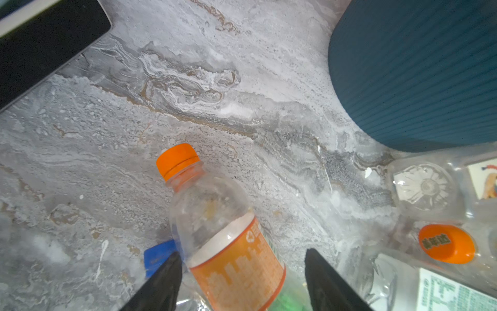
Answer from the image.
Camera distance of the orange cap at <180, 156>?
0.128 m
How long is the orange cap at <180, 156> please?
0.029 m
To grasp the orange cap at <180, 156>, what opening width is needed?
0.017 m
